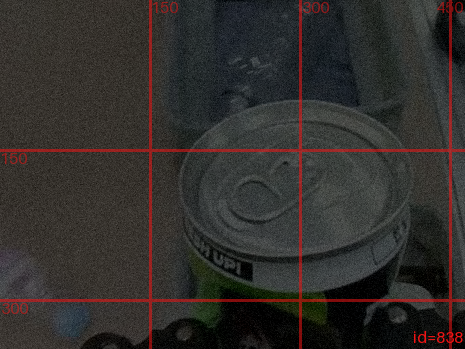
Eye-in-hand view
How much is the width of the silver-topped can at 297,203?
0.053 metres

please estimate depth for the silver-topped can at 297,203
0.110 metres

